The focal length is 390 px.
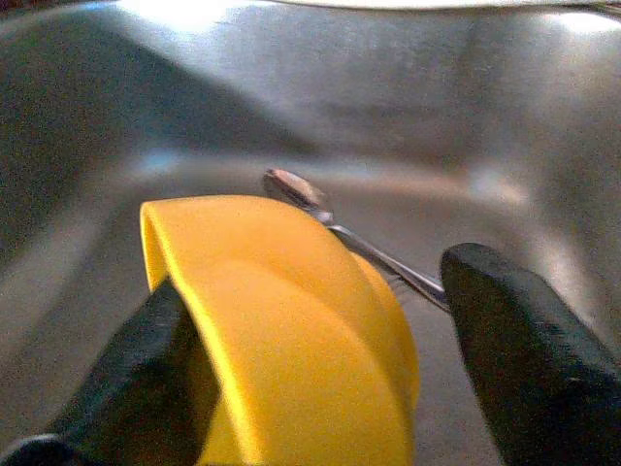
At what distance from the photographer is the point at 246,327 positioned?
6.2 centimetres

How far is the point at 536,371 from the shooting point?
6.2 centimetres

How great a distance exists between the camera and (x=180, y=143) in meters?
0.33

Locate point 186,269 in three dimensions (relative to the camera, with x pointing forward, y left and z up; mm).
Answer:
(68, 21, -7)

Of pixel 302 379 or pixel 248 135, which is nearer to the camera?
pixel 302 379

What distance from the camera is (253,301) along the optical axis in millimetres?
65

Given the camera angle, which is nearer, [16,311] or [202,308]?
[202,308]

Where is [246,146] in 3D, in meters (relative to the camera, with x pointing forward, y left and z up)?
(0.323, 0.051, 0.068)

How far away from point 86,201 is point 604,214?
361 millimetres

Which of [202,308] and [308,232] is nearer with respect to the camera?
[202,308]

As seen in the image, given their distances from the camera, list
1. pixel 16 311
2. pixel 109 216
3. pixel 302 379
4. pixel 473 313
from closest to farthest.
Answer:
1. pixel 302 379
2. pixel 473 313
3. pixel 16 311
4. pixel 109 216

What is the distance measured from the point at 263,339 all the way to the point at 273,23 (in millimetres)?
241

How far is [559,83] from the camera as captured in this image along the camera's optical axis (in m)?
0.23

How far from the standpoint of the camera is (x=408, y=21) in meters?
0.23

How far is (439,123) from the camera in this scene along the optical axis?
0.910 feet

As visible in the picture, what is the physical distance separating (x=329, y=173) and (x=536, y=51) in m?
0.16

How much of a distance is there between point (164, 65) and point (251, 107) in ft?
0.23

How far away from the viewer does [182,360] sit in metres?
0.06

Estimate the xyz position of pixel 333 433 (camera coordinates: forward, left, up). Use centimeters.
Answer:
(6.1, -0.4, -3.2)

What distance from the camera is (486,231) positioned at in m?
0.29

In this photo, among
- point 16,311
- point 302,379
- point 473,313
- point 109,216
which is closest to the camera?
point 302,379

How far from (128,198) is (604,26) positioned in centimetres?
34.3

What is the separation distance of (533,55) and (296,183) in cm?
18.6
